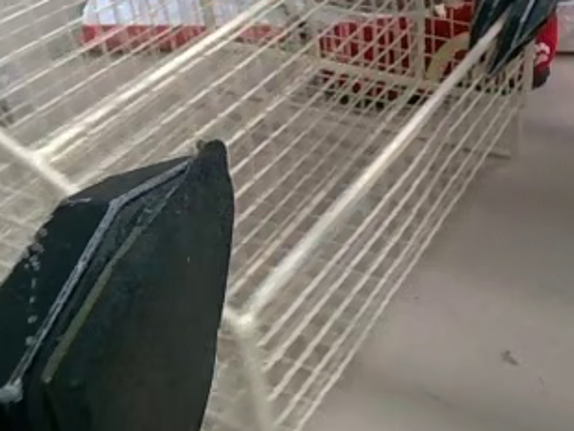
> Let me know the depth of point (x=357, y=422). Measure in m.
Point (x=357, y=422) sits about 0.292 meters away.
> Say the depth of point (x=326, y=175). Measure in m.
Its depth is about 0.408 meters.
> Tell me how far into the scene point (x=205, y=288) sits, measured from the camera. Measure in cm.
It's roughly 9.2 centimeters from the lens.
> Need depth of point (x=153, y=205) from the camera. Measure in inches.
Around 3.1 inches.
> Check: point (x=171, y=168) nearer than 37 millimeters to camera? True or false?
false
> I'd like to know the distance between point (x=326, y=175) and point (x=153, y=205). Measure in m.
Straight line: 0.331 meters.
